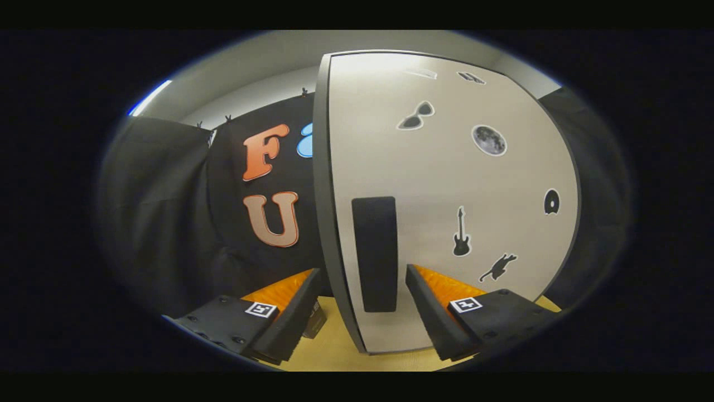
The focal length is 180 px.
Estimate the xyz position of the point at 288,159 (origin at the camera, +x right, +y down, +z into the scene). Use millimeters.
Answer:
(-322, -247, 736)

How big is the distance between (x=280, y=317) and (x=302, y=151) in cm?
77.4

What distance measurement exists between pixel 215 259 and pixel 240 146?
712 mm

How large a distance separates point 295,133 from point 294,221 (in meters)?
0.461

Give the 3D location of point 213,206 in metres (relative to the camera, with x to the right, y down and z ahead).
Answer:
(-0.796, -0.009, 0.753)

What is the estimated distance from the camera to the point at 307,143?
728mm

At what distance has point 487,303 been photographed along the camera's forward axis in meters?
0.066

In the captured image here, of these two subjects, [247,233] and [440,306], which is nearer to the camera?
[440,306]

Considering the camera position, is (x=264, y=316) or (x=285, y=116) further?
(x=285, y=116)

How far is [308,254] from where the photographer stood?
2.345ft

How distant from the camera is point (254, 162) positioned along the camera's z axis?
0.764 meters

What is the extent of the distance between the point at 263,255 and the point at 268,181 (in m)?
0.404

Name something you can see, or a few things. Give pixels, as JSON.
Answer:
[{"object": "door", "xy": [446, 184]}]

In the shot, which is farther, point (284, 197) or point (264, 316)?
point (284, 197)

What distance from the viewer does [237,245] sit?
0.765 m

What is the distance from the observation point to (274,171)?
29.24 inches

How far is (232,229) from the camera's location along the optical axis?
767 millimetres

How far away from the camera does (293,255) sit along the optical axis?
72.8cm
